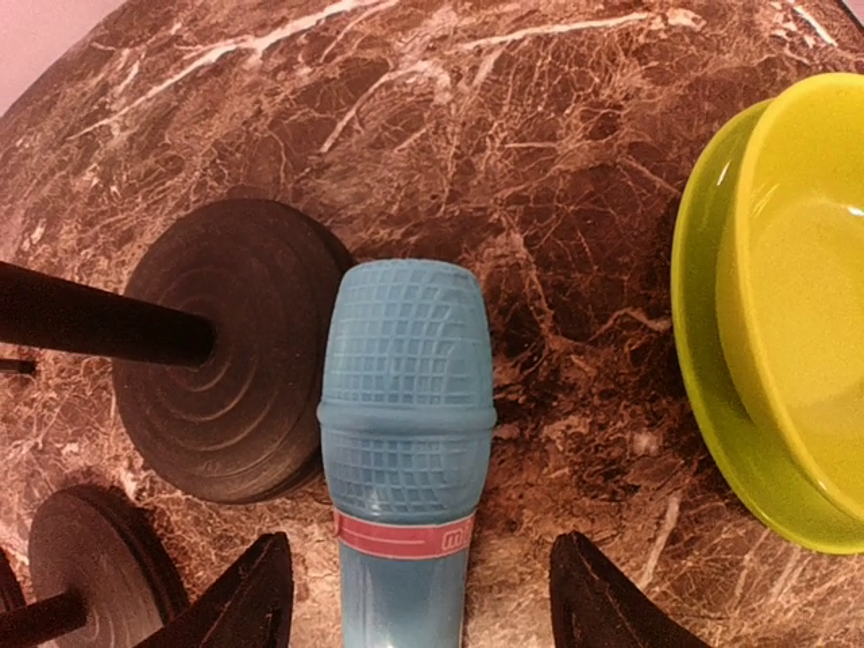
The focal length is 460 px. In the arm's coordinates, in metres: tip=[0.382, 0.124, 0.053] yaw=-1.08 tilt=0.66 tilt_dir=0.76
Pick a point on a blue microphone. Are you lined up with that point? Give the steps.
Blue microphone: at (407, 412)
Spot straight below the gripper: (425, 554)
Error right in the image ≈ -0.001 m
Error up in the image ≈ 0.034 m
Image right, in the arm's axes = (cos(yaw), sin(yaw)) = (cos(-1.08), sin(-1.08)) = (0.471, -0.882)
Image up, in the arm's axes = (-sin(yaw), cos(yaw)) = (0.882, 0.471)
Move = error right × image right + error up × image up = -0.001 × (0.471, -0.882) + 0.034 × (0.882, 0.471) = (0.030, 0.017) m
Target = tip + move = (0.382, 0.124) + (0.030, 0.017) = (0.412, 0.141) m
Length of the move = √(0.030² + 0.017²) = 0.034 m
Lined up (within 0.02 m)? 0.034 ≥ 0.02, so no
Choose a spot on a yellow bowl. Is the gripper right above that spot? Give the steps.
Yellow bowl: at (790, 262)
Spot straight below the gripper: (425, 554)
Error right in the image ≈ 0.109 m
Error up in the image ≈ 0.071 m
Image right, in the arm's axes = (cos(yaw), sin(yaw)) = (cos(-1.08), sin(-1.08)) = (0.471, -0.882)
Image up, in the arm's axes = (-sin(yaw), cos(yaw)) = (0.882, 0.471)
Move = error right × image right + error up × image up = 0.109 × (0.471, -0.882) + 0.071 × (0.882, 0.471) = (0.114, -0.063) m
Target = tip + move = (0.382, 0.124) + (0.114, -0.063) = (0.496, 0.061) m
Length of the move = √(0.114² + (-0.063)²) = 0.130 m
Lined up (within 0.02 m)? 0.130 ≥ 0.02, so no
